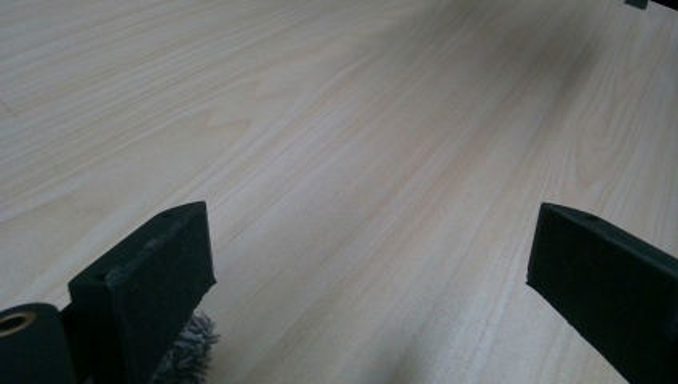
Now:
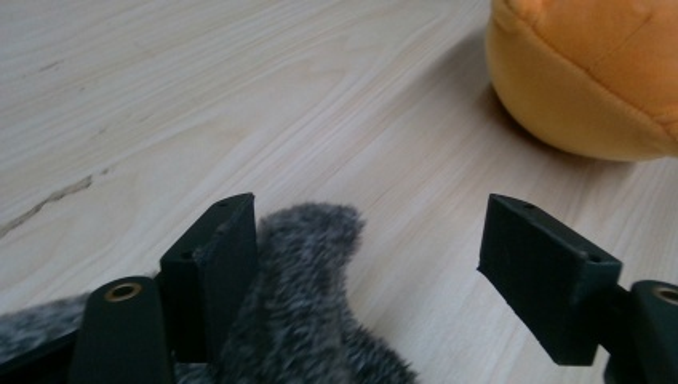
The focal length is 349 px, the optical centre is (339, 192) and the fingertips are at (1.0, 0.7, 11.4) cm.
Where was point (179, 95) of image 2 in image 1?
[39, 162]
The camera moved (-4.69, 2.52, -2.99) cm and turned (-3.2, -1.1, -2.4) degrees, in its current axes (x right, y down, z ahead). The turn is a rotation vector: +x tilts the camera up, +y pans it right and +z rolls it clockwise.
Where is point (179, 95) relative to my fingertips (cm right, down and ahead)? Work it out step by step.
Match in image 1: (39, 162)
Lens distortion: small
Without the rotation = (39, 162) rotated by (3.2, 1.1, 2.4) degrees = (50, 131)
Shift in x = 50 - 179 = -129 px
Pixels from centre = 50 - 339 = -289 px
Depth = (focal length * move right - pixels from centre * move ahead) / shift = (349 * (-4.69) - (-289) * (-2.99)) / (-129) = (-1636.81 - 864.11) / (-129) = -2500.92 / (-129) = 19.4 cm
Right of the camera = (x - centre x) * depth / focal length = (179 - 339) * 19.4 / 349 = -8.9 cm
Down from the camera = (y - centre y) * depth / focal length = (95 - 192) * 19.4 / 349 = -5.4 cm
Offset = (right, down, depth) - fingertips = (-8.9, -5.4, 19.4) - (1.0, 0.7, 11.4) = (-9.9, -6.1, 8.0) cm
Between the fingers? no
